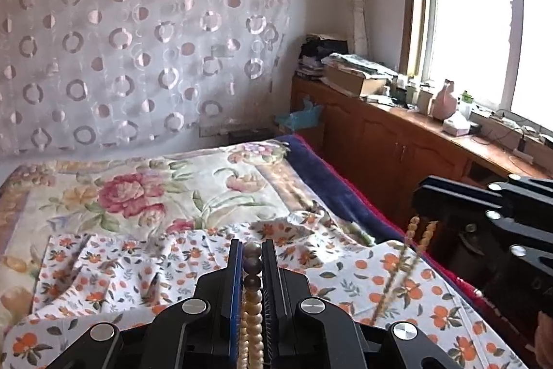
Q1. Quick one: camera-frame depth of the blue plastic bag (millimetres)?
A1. Around 1965 millimeters

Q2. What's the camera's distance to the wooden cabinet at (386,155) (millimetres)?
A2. Around 1567 millimeters

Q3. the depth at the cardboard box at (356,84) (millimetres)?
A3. Around 1704 millimeters

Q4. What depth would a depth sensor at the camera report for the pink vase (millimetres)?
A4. Around 1339 millimeters

